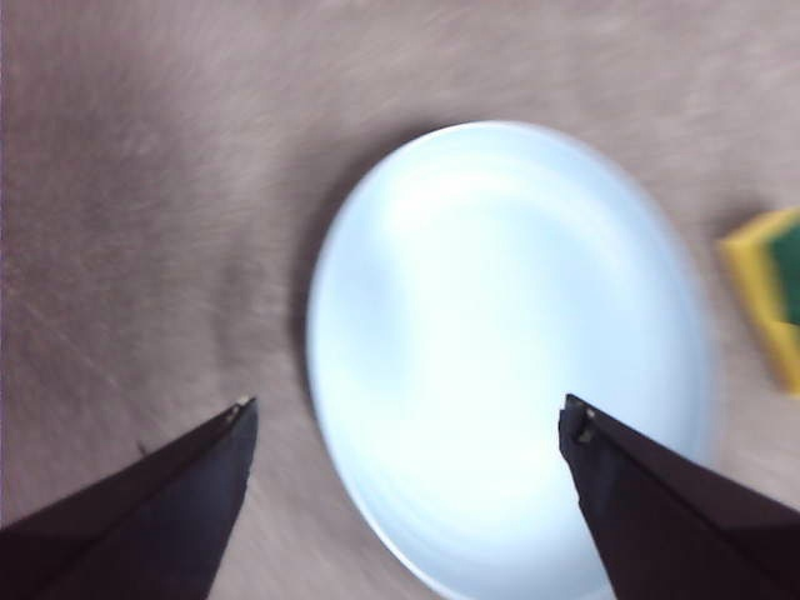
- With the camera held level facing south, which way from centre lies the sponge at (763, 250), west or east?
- west
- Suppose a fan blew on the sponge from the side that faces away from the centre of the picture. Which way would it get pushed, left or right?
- left
